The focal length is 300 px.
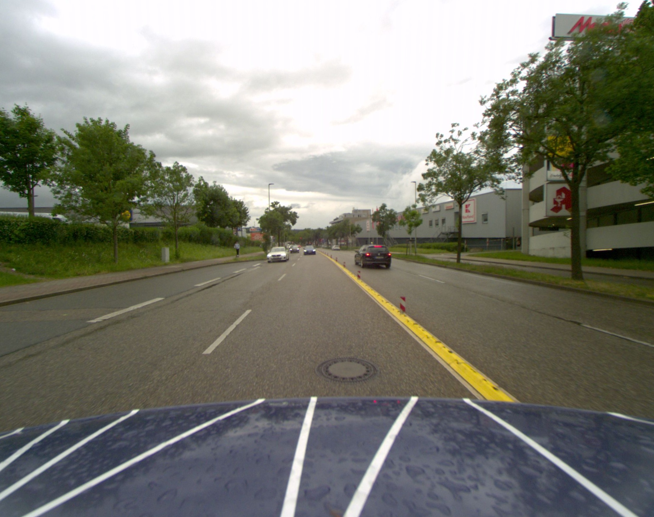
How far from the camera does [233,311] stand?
7.81 m

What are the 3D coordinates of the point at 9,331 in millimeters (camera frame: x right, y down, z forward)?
(-6742, 1535, 6076)

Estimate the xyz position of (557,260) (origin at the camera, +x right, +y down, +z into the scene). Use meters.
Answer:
(15.94, 0.14, 21.42)

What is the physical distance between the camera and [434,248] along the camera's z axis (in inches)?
1829

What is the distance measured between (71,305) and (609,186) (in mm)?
29537

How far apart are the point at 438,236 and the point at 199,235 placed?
140ft

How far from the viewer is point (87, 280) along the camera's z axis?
13.2 meters

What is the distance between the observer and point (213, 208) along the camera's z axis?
53.1 m

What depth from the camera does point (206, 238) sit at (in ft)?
137

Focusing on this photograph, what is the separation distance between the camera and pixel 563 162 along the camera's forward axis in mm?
11199

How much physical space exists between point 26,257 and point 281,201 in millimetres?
41557

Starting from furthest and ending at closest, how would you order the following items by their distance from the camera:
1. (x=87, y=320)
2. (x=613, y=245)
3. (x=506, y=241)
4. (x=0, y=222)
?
(x=506, y=241) > (x=613, y=245) > (x=0, y=222) > (x=87, y=320)

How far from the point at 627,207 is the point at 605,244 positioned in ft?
13.4

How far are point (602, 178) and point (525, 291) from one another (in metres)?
21.9

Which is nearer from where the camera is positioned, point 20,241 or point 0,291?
point 0,291

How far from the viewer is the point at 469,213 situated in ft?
170

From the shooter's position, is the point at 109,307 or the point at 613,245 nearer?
the point at 109,307

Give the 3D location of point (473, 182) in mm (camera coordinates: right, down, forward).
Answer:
(9007, -4764, 18750)

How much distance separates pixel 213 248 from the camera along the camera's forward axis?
135 feet

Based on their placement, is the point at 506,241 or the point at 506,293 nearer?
the point at 506,293

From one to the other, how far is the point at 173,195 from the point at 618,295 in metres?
27.3

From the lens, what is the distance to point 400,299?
29.0ft

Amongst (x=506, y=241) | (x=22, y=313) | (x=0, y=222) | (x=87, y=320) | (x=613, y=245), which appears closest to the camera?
(x=87, y=320)
